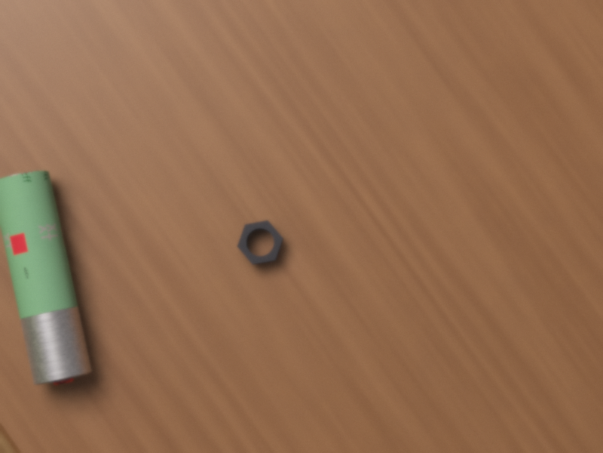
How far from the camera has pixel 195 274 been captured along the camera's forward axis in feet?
1.695

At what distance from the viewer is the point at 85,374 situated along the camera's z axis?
503 millimetres

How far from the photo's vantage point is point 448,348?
1.690ft

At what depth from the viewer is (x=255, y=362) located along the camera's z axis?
515 millimetres

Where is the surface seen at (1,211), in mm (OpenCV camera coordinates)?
(-93, -5, 503)

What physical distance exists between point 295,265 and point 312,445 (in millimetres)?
57

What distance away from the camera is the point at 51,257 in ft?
1.643

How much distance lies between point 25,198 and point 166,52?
0.066 m

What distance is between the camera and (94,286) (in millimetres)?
517

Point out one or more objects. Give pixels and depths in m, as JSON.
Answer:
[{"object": "battery", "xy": [41, 278], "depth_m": 0.499}]

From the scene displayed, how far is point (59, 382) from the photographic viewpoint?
1.651ft

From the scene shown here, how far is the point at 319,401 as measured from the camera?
20.26 inches

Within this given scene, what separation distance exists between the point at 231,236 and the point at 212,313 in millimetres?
25

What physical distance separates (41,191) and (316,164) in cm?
8.7

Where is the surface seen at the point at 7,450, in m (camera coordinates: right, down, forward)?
(-0.228, 0.173, 1.256)
